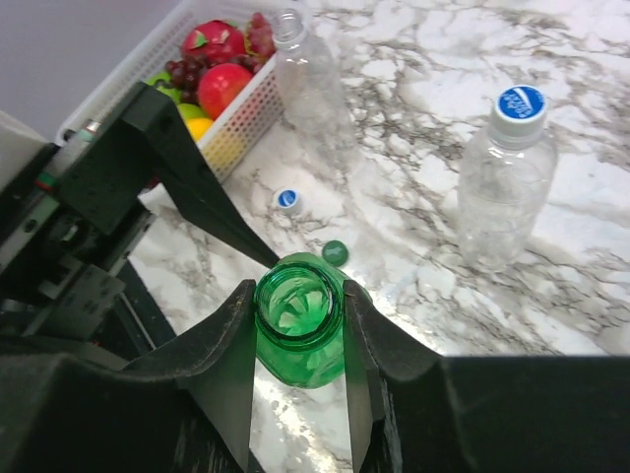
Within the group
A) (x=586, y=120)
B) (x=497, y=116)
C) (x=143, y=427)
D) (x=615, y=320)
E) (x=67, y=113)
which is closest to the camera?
(x=143, y=427)

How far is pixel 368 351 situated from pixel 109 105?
647 mm

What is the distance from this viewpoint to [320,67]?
1.192 ft

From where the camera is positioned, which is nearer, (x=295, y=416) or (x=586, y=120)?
(x=295, y=416)

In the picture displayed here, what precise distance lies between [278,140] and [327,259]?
21.7 centimetres

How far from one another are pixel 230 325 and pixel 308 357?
0.053 meters

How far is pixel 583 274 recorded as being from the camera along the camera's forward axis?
366 millimetres

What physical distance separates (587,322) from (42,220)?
41.4 centimetres

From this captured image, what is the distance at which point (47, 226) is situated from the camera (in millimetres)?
164

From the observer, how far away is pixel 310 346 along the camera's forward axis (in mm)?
129

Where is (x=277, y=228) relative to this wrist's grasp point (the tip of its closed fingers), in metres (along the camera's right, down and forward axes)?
(-0.046, -0.033, 0.348)

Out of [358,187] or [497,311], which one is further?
[358,187]

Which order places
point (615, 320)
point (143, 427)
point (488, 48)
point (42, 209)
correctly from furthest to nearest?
1. point (488, 48)
2. point (615, 320)
3. point (42, 209)
4. point (143, 427)

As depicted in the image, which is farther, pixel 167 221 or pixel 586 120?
pixel 167 221

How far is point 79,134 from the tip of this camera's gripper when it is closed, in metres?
0.110

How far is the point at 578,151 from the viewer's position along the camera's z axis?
16.59 inches

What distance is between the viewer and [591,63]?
18.32 inches

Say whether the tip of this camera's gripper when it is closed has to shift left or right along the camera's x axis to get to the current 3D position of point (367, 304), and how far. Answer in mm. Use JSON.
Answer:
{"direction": "right", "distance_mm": 21}

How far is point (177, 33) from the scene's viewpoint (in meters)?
0.617

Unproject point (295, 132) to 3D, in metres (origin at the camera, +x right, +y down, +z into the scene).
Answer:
(-0.032, -0.153, 0.560)

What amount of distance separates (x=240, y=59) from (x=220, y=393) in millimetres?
552

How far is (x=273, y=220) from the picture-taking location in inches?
19.81

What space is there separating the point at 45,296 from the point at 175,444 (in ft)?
0.494

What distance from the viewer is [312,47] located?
355 mm

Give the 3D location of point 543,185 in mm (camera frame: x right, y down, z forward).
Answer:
(154, -36, 261)

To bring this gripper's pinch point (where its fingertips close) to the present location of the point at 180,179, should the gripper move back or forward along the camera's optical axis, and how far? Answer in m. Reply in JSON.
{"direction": "forward", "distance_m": 0.034}

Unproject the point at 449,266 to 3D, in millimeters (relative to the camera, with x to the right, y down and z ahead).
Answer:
(139, 30, 409)
